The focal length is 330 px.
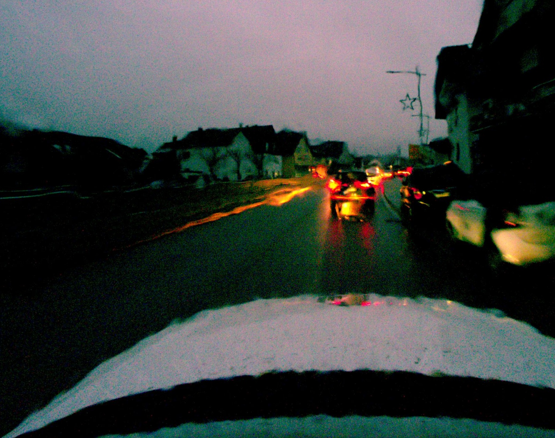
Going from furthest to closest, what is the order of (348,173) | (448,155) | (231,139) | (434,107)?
(231,139) → (434,107) → (448,155) → (348,173)

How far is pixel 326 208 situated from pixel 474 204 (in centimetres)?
822

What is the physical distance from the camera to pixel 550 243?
11.7 feet

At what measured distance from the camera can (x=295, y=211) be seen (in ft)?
42.9

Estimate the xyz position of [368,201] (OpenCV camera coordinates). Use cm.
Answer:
(352, -64, 1228)

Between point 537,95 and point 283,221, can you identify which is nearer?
point 537,95

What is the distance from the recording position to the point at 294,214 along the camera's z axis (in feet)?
40.1

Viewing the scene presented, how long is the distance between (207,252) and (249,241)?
1141 millimetres

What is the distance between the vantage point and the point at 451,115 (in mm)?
26177

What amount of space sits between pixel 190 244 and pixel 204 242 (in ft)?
0.96

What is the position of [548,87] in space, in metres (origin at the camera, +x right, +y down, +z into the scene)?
(6.81, -3.22, 6.85)

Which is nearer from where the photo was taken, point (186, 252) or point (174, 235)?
point (186, 252)

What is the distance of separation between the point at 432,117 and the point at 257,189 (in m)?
22.1

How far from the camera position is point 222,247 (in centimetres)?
740

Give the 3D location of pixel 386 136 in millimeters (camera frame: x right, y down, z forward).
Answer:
(11830, -8780, 33372)

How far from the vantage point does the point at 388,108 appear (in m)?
32.4

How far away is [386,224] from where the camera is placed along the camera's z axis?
30.1ft

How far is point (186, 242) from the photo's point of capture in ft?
26.3

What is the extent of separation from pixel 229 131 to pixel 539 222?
58496 mm

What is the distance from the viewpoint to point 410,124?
32155mm

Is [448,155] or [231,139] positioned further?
[231,139]

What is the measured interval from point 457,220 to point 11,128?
66.0 ft

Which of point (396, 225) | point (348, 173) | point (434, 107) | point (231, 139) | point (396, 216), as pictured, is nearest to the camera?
point (396, 225)
